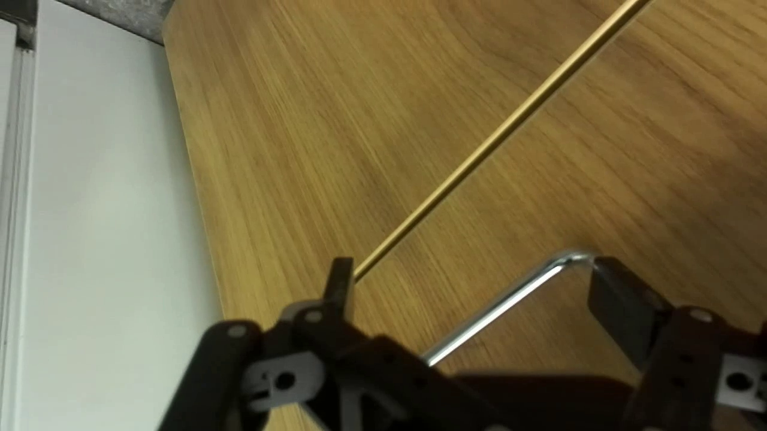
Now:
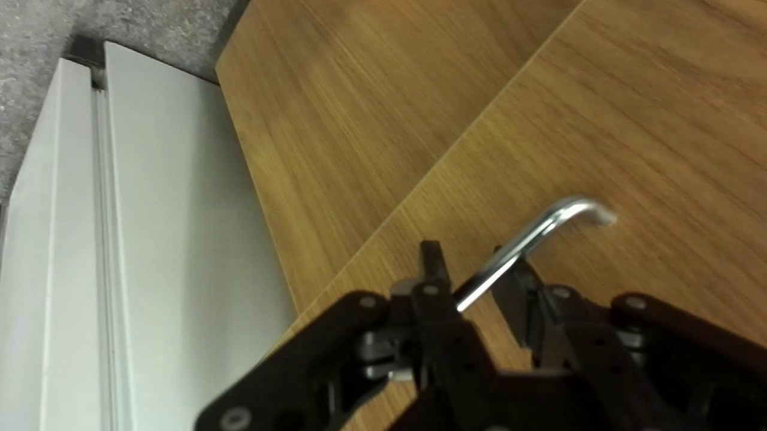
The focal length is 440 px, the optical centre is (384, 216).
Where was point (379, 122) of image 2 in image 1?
[310, 93]
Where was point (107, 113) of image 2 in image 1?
[32, 75]
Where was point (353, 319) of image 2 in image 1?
on the gripper
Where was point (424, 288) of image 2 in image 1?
on the gripper
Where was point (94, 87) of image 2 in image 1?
[22, 47]
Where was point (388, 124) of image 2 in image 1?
[319, 96]
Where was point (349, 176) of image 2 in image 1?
[278, 153]
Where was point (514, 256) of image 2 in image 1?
moved
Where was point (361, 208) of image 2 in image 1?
[286, 189]
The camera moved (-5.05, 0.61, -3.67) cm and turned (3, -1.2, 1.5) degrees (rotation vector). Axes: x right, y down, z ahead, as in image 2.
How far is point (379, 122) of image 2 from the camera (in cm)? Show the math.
Same point in image 1: (310, 93)
Lens distortion: small
Corrected for the turn = (310, 93) rotated by (-3, 1.2, -1.5) degrees = (318, 120)
Parallax in x = 318 - 379 = -61 px
Pixels from centre = 318 - 384 = -66 px
Depth = (focal length * move right - pixels from centre * move ahead) / parallax = (440 * (-5.05) - (-66) * (-3.67)) / (-61) = (-2222 - 242.22) / (-61) = -2464.22 / (-61) = 40.4 cm
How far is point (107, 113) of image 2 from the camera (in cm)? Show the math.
Same point in image 1: (32, 75)
Lens distortion: small
Corrected for the turn = (32, 75) rotated by (-3, 1.2, -1.5) degrees = (49, 111)
Parallax in x = 49 - 107 = -58 px
Pixels from centre = 49 - 384 = -335 px
Depth = (focal length * move right - pixels from centre * move ahead) / parallax = (440 * (-5.05) - (-335) * (-3.67)) / (-58) = (-2222 - 1229.45) / (-58) = -3451.45 / (-58) = 59.5 cm
